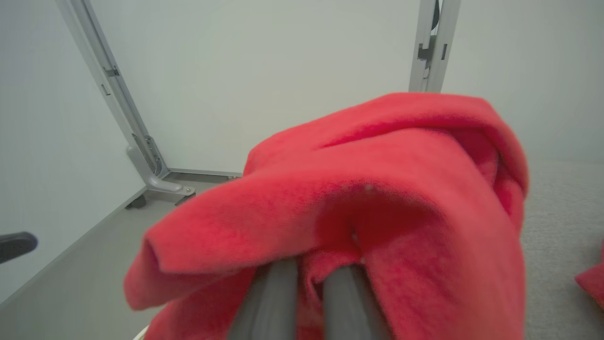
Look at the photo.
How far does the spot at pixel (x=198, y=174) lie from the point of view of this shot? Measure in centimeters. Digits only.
104
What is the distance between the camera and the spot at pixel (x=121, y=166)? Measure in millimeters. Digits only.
801
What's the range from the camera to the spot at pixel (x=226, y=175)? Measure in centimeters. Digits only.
96
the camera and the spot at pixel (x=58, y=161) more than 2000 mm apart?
no
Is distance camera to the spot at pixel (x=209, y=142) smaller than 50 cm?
no
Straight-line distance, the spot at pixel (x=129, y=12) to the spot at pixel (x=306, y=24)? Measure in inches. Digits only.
22
